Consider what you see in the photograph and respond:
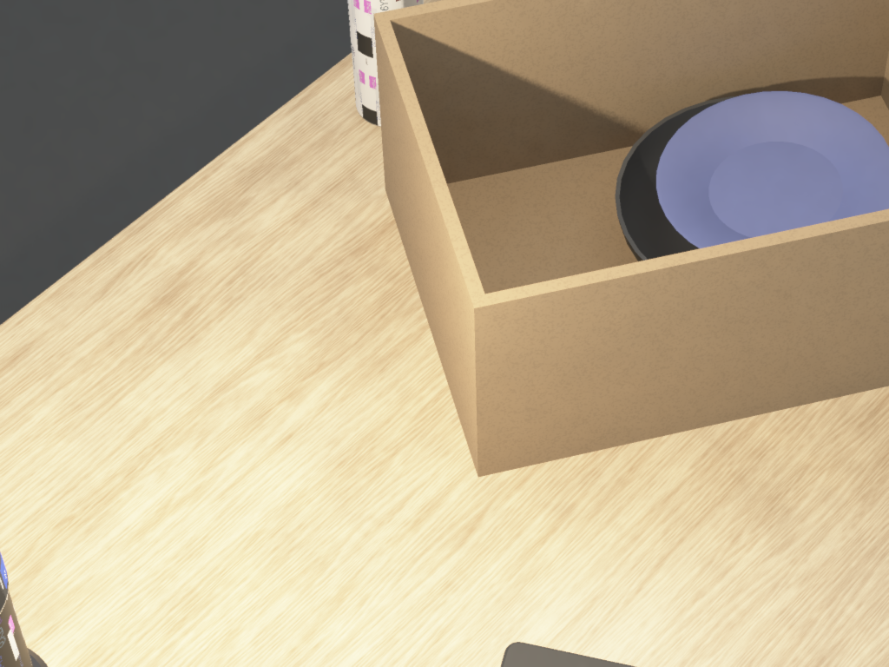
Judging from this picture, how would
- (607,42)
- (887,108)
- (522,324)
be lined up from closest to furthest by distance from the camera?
1. (522,324)
2. (607,42)
3. (887,108)

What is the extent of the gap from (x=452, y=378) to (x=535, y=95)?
222 millimetres

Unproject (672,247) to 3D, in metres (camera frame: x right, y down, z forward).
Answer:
(0.157, -0.059, 1.562)

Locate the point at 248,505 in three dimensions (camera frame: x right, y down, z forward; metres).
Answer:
(-0.125, 0.110, 1.447)

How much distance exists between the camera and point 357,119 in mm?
1662

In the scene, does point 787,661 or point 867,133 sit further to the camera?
point 867,133

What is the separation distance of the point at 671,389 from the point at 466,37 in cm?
27.6

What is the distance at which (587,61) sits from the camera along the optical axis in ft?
5.103

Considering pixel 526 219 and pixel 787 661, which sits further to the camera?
pixel 526 219

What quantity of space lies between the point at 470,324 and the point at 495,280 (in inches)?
8.29

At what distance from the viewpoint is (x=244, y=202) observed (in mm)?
1612

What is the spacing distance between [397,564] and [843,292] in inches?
12.79

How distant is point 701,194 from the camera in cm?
155.0

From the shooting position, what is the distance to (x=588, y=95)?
1.582 meters

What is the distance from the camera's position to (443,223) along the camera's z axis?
4.511 feet

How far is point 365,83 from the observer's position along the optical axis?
63.89 inches

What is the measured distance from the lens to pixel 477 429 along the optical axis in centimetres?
141.7

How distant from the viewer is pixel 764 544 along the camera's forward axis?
141.9 cm

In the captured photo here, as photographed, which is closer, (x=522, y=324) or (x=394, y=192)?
(x=522, y=324)

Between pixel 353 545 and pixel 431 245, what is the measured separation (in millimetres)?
197

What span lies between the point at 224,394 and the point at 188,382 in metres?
0.027

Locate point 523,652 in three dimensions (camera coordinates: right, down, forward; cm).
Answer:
(4.7, 19.1, 136.0)

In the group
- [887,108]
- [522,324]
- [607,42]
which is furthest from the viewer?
[887,108]
